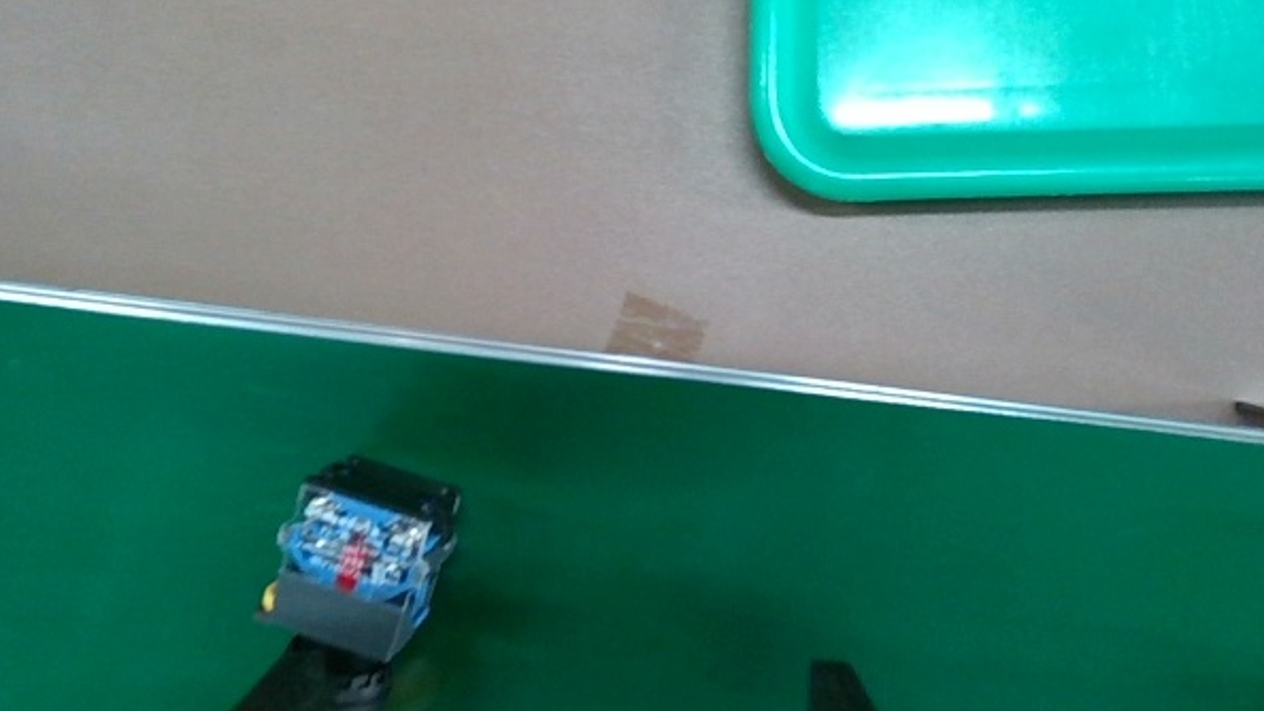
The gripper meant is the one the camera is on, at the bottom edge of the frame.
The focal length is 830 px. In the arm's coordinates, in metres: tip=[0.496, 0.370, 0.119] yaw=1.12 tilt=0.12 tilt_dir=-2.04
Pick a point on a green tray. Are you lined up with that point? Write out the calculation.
Green tray: at (986, 30)
Where the gripper would land: (610, 582)
Offset right in the image ≈ 0.110 m
Offset up in the image ≈ 0.156 m
Image right, in the arm's axes = (cos(yaw), sin(yaw)) = (cos(1.12), sin(1.12)) = (0.436, 0.900)
Image up, in the arm's axes = (-sin(yaw), cos(yaw)) = (-0.900, 0.436)
Move = offset right × image right + offset up × image up = 0.110 × (0.436, 0.900) + 0.156 × (-0.900, 0.436) = (-0.092, 0.167) m
Goal = tip + move = (0.496, 0.370) + (-0.092, 0.167) = (0.404, 0.537) m
Distance to move = √((-0.092)² + 0.167²) = 0.191 m
Lined up (within 0.02 m)? 0.191 ≥ 0.02, so no
